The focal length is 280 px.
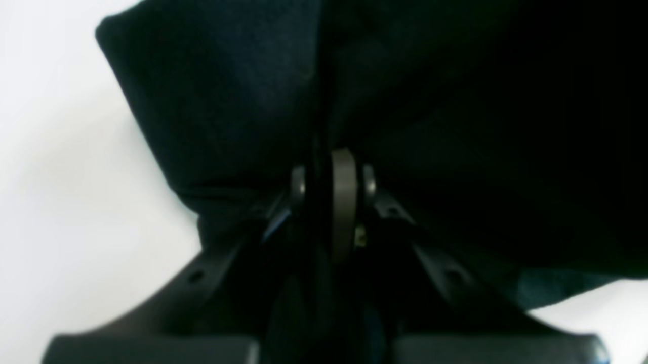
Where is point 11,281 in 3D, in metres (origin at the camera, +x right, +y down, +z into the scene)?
(-0.133, 0.041, 0.112)

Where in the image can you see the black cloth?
(217, 100)

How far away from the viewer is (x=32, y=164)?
11.4cm

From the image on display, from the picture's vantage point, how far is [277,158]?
111mm

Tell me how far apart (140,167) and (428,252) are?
114mm

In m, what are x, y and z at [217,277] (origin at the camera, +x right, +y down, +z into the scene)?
(-0.025, 0.020, 0.060)

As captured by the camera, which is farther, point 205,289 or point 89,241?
point 89,241

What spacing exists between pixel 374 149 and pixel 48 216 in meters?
0.138

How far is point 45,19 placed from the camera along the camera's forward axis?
11.7 centimetres

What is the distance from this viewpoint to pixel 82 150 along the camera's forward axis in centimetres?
11.4

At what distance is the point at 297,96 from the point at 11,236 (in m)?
0.134

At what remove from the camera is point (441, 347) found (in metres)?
0.039

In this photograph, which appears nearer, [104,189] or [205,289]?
[205,289]

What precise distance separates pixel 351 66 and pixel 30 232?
14.8 centimetres

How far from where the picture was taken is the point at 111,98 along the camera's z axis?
0.115 metres

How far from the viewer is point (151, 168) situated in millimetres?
113

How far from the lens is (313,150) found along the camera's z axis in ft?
0.356
